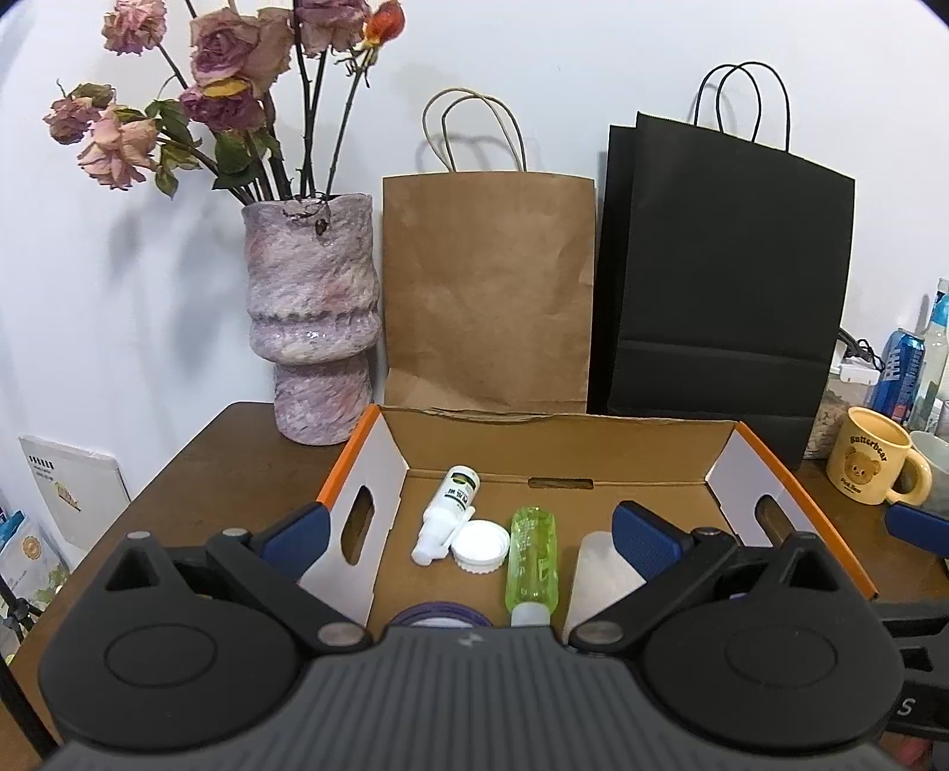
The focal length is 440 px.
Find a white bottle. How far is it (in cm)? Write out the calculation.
Position in the image: (449, 509)
Opposite edges: (427, 506), (461, 526)
Apparent size = √((461 − 427)² + (526 − 506)²) = 39 px
Real size ≈ 2.8 cm
Depth = focal length × real size ÷ apparent size = 440 × 2.8 ÷ 39 = 31.6 cm
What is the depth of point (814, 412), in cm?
37.5
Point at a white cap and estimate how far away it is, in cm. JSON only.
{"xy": [528, 614], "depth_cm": 22.4}
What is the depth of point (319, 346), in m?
0.37
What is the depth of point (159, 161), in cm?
26.4
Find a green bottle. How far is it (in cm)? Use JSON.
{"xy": [532, 563], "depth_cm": 25.9}
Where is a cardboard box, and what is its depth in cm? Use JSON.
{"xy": [697, 472], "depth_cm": 37.6}
